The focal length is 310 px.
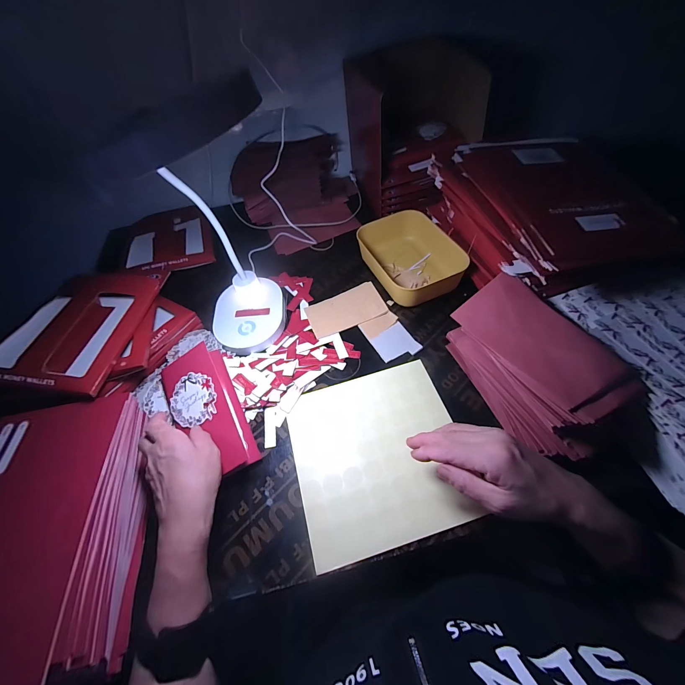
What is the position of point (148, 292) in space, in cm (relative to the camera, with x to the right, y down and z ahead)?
(-31.4, -8.1, 49.7)

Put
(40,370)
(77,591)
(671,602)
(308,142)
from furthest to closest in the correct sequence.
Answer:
(308,142) > (40,370) > (77,591) > (671,602)

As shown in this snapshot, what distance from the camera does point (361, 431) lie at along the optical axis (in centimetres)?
42.1

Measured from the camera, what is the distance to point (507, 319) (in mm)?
392

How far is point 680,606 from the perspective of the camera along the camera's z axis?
25.2 cm

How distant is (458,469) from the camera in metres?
0.284

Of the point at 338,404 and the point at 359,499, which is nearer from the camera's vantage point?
the point at 359,499

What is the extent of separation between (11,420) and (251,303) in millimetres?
351

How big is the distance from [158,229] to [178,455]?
0.618m

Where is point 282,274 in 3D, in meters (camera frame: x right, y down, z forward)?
(-0.116, -0.132, 0.601)

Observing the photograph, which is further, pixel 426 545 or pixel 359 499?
pixel 359 499

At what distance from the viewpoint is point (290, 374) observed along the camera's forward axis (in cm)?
45.6

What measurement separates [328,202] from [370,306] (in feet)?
1.034

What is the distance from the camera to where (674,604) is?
0.253m

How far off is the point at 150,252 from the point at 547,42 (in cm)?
94.8

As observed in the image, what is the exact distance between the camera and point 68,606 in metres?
0.283

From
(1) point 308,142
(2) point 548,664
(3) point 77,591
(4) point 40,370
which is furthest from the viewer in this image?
(1) point 308,142

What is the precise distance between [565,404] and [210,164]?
816 millimetres

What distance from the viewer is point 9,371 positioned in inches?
16.18

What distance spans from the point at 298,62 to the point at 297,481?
0.803m

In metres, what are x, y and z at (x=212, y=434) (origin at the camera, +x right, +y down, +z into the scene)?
(-0.161, 0.114, 0.382)

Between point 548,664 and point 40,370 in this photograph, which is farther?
point 40,370

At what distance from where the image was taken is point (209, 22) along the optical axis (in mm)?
565
